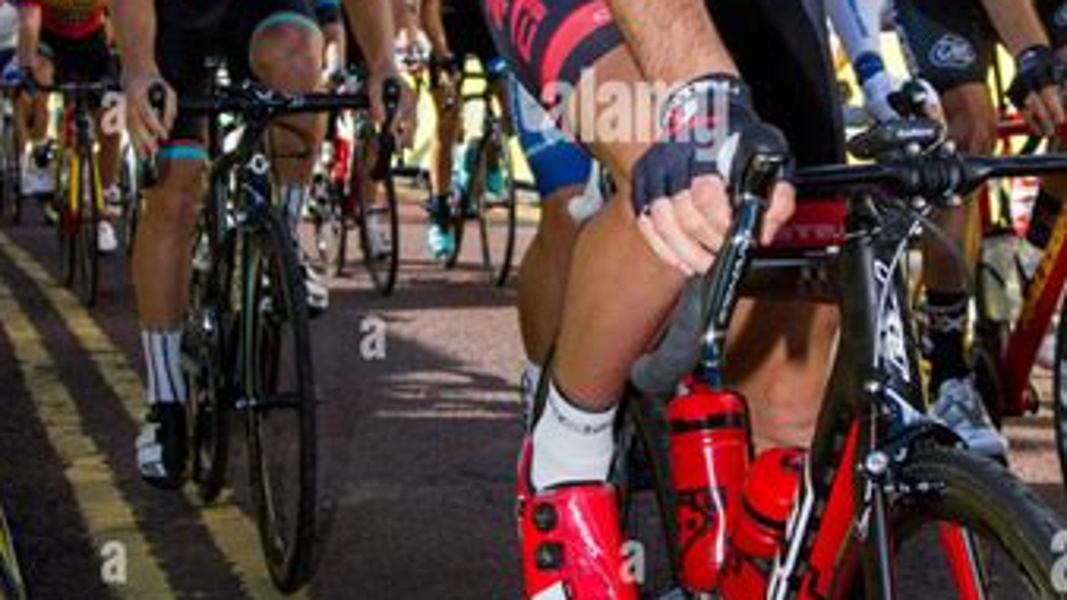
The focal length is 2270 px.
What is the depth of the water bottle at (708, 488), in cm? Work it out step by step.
Edge pixels: (703, 383), (712, 594)
True size ~ 29.6 cm
Apparent size = sqrt((712 - 703)**2 + (594 - 383)**2) = 211 px
Distance = focal length * true size / apparent size = 2270 * 29.6 / 211 = 318.4 cm
